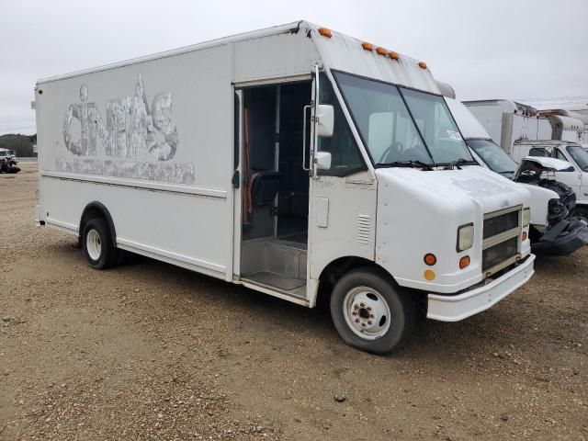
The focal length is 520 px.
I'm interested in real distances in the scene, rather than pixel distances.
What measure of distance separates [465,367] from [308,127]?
110 inches

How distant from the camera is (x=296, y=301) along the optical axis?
4.89 metres

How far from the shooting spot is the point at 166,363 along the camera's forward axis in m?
4.44

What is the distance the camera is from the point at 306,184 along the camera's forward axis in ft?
22.1

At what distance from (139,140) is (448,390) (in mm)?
4575

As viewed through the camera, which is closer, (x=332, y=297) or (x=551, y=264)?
(x=332, y=297)

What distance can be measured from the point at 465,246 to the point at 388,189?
2.48ft

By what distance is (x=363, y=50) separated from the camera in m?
4.98

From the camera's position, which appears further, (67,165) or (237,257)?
(67,165)

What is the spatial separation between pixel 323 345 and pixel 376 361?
21.9 inches

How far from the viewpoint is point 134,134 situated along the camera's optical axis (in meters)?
6.46

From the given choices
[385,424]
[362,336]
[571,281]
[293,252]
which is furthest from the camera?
[571,281]

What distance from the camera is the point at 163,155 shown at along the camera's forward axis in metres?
6.08

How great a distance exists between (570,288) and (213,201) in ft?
16.4

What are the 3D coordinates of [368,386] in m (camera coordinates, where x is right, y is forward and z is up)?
(0.59, 4.07, -1.31)

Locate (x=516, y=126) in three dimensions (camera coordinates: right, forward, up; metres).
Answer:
(5.20, 12.03, 2.20)

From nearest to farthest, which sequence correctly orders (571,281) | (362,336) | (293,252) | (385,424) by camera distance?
(385,424) → (362,336) → (293,252) → (571,281)

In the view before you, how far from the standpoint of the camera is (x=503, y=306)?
6.13m

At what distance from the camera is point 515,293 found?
6.75 metres

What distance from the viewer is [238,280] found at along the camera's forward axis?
17.8ft

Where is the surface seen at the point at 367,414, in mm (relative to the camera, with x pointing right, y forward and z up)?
(528, 3682, -1388)

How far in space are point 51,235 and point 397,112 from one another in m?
8.11

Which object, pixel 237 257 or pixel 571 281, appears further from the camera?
pixel 571 281
